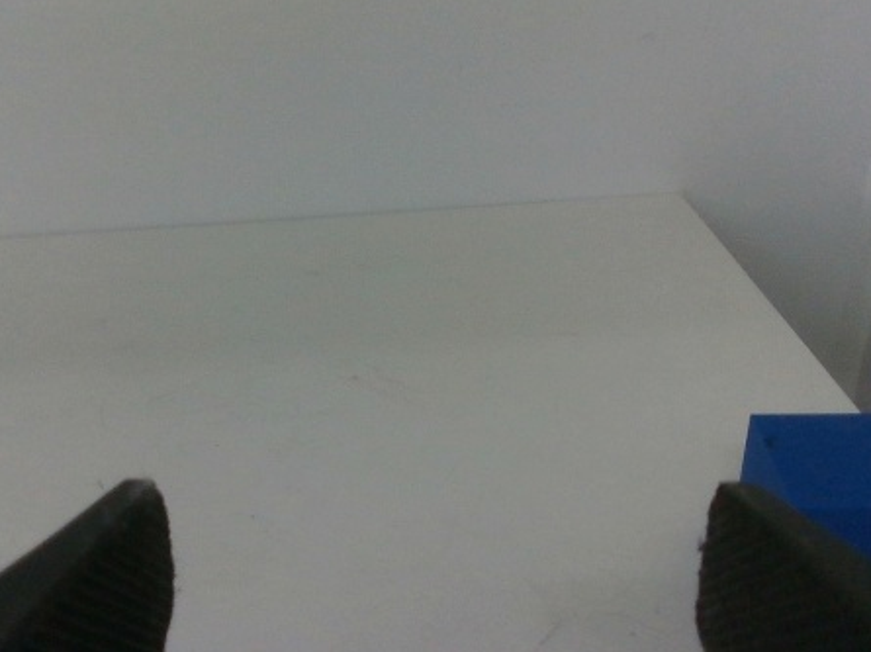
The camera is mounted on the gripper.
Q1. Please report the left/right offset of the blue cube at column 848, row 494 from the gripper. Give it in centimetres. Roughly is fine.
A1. Right 14 cm.

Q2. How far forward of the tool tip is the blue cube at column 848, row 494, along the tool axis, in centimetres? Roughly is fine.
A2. Approx. 14 cm.

